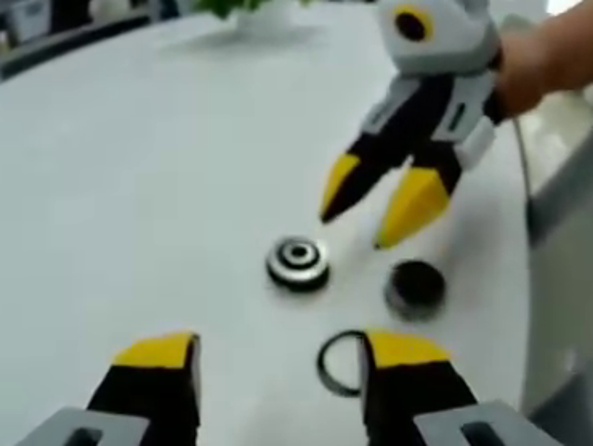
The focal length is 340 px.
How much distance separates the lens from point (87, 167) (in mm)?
338

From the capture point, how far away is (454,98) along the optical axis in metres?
0.191

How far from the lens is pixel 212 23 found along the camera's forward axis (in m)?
0.995

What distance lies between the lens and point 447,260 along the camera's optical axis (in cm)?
25.6

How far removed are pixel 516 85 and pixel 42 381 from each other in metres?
0.390

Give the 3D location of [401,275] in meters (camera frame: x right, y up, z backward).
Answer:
(0.071, -0.036, -0.222)

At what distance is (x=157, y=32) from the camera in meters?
0.913

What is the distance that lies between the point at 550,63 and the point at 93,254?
0.405 metres

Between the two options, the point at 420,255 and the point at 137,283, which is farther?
the point at 420,255

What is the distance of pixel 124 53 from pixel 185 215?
723 millimetres

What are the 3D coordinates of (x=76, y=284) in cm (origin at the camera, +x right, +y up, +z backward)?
(-16.9, -5.4, -22.3)

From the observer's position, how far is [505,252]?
10.25 inches

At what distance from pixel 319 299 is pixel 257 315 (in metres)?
0.044

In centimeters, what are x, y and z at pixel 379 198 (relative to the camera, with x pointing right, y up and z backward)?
(7.7, 2.2, -31.3)

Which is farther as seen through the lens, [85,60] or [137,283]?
[85,60]

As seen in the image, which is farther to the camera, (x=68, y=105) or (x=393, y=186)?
(x=68, y=105)

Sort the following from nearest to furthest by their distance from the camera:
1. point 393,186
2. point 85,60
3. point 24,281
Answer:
point 24,281, point 393,186, point 85,60

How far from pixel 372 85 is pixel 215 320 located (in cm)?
46.8

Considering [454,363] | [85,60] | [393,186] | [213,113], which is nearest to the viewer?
[454,363]

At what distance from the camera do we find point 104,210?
28.8 centimetres

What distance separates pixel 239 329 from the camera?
211 mm

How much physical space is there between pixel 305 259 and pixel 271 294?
0.112 ft

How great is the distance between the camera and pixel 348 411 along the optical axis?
0.173 metres
